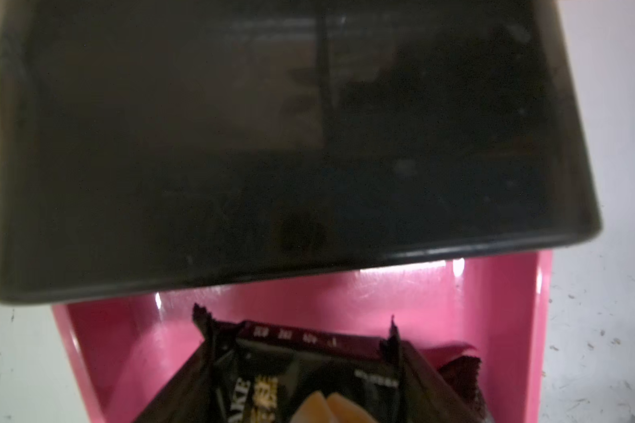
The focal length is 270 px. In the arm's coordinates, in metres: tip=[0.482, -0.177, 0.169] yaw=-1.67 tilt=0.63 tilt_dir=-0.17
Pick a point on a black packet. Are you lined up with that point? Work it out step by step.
Black packet: pixel (272, 384)
Spot straight below the gripper: (308, 353)
Gap right in the picture ≈ -0.011 m
Gap up in the picture ≈ -0.001 m
Picture right, in the arm's axes = (cos(yaw), sin(yaw)) = (cos(-1.67), sin(-1.67)) = (-0.099, -0.995)
Picture up, in the arm's axes = (-sin(yaw), cos(yaw)) = (0.995, -0.099)
Move = gap right * picture right + gap up * picture up = -0.011 * (-0.099, -0.995) + (-0.001) * (0.995, -0.099) = (0.000, 0.011) m
Target = tip + move = (0.482, -0.177) + (0.000, 0.011) = (0.482, -0.166) m
Distance to move = sqrt(0.000^2 + 0.011^2) = 0.011 m
Lined up (within 0.02 m)? 0.011 < 0.02, so yes
